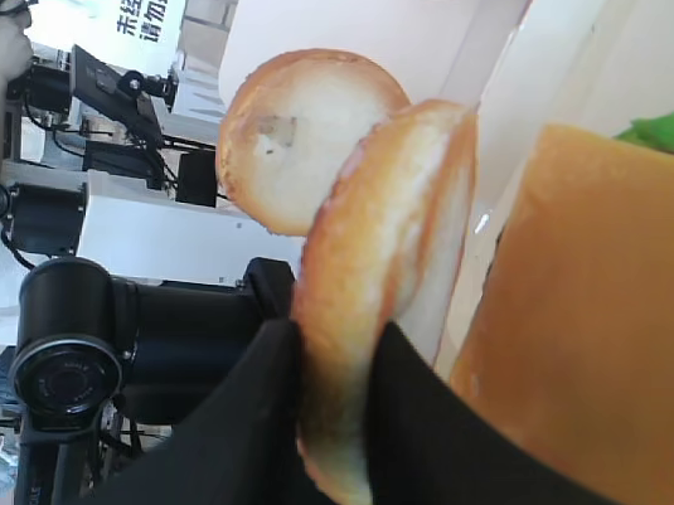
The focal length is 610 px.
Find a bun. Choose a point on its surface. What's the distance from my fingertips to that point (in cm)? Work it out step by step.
Where the fingertips would meet: pixel (330, 362), depth: about 12.2 cm
Bun: pixel (301, 111), depth: about 27.5 cm
Forward = object depth - fingertip depth = 27.5 - 12.2 = 15.3 cm
Right of the fingertips: about -1.3 cm
Down from the fingertips: about -8.1 cm
Straight-line distance = sqrt(forward^2 + right^2 + down^2) = sqrt(15.3^2 + (-1.3)^2 + (-8.1)^2) = 17.4 cm
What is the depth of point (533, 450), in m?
0.157
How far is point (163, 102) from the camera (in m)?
1.252
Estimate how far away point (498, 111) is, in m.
0.241
